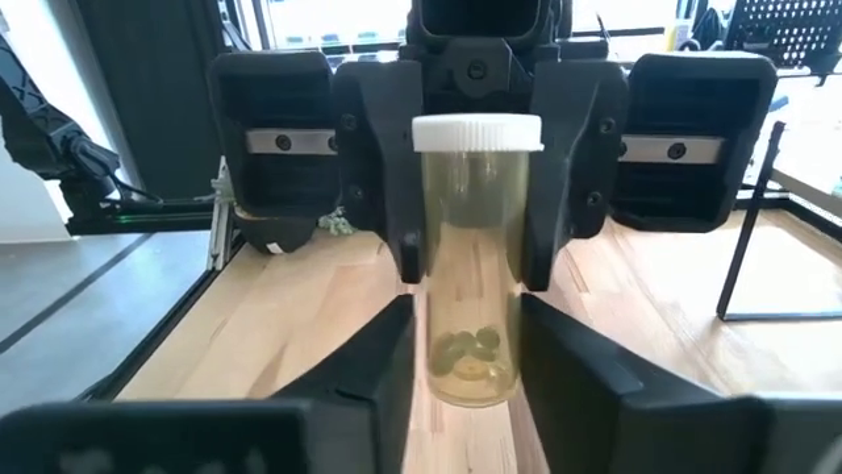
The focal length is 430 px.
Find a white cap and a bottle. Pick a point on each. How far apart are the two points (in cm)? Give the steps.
White cap: at (454, 132), depth ≈ 8.3 cm
Bottle: at (475, 146), depth ≈ 8.4 cm
Offset in the image plane ≈ 0.5 cm
Depth offset = 8.4 - 8.3 = 0.1 cm
Straight-line distance = √(offset in the image plane² + depth offset²) = √(0.5² + 0.1²) = 0.5 cm
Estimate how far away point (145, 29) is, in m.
2.410
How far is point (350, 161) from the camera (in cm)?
14.8
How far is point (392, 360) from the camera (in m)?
0.070
